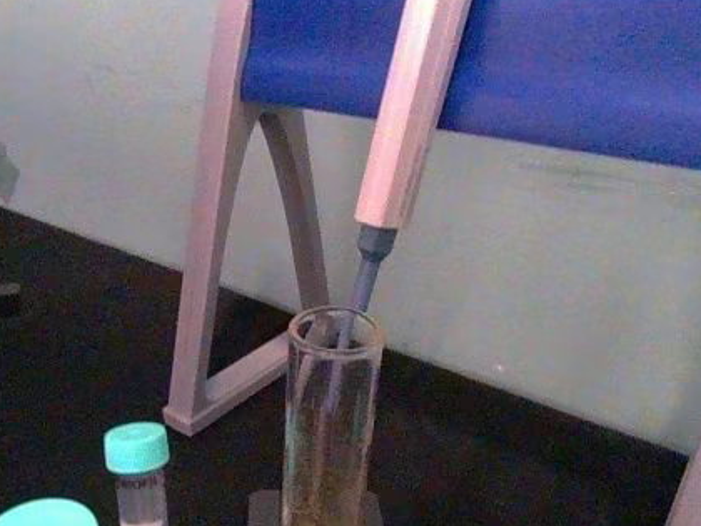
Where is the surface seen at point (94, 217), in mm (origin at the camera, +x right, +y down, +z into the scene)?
(-281, -50, 700)

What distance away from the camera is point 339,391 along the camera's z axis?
0.374 feet

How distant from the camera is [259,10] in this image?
0.357 m

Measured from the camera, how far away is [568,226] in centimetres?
42.2

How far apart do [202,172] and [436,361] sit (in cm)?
23.5

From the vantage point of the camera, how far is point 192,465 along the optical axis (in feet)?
1.262

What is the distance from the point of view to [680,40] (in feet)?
0.839

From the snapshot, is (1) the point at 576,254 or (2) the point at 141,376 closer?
(1) the point at 576,254

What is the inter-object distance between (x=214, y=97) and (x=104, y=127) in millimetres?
319

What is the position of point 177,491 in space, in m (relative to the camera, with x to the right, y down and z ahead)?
(-0.099, 0.131, 0.362)

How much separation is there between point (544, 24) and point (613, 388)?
256 millimetres

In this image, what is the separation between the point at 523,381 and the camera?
0.473 metres

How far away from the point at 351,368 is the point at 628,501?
330 mm

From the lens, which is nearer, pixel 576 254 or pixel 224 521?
pixel 224 521

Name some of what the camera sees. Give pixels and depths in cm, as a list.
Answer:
- test tube (329, 436): 11.8 cm

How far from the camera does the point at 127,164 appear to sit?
0.640m

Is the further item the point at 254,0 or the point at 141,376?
the point at 141,376

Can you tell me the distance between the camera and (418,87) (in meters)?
0.284
